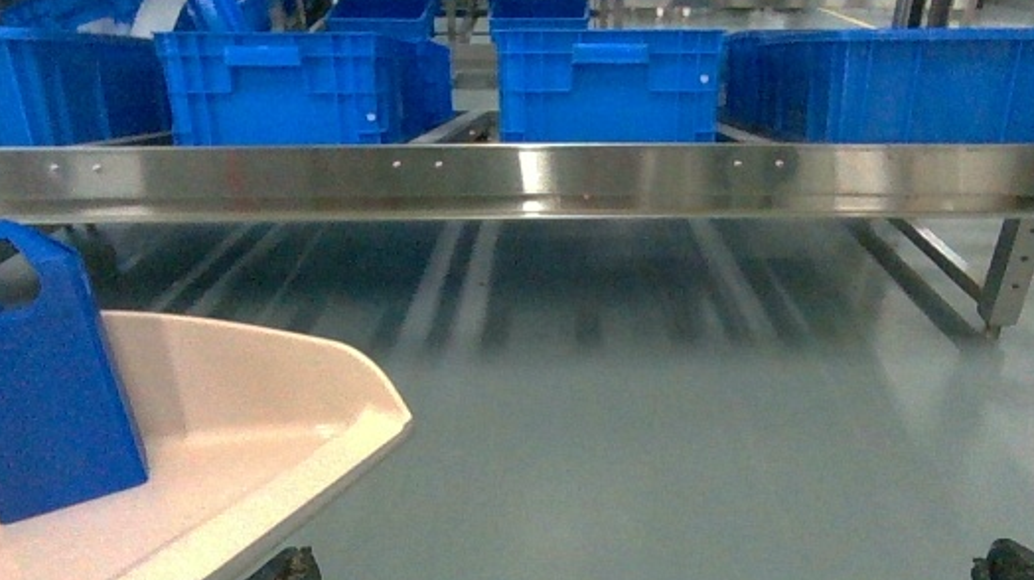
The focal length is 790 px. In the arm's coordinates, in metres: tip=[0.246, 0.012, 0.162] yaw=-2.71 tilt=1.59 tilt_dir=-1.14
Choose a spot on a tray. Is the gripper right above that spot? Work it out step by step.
Tray: at (218, 442)
Going straight down, the gripper lands: below the image
Gap right in the image: about -0.137 m
Gap up in the image: about 0.166 m
Image right, in the arm's axes = (cos(yaw), sin(yaw)) = (cos(-2.71), sin(-2.71)) = (-0.908, -0.418)
Image up, in the arm's axes = (-sin(yaw), cos(yaw)) = (0.418, -0.908)
Move = gap right * image right + gap up * image up = -0.137 * (-0.908, -0.418) + 0.166 * (0.418, -0.908) = (0.194, -0.093) m
New position = tip + move = (0.246, 0.012) + (0.194, -0.093) = (0.440, -0.081) m
Length of the move = sqrt(0.194^2 + (-0.093)^2) = 0.215 m
Lined up (within 0.02 m)? 0.215 >= 0.02, so no
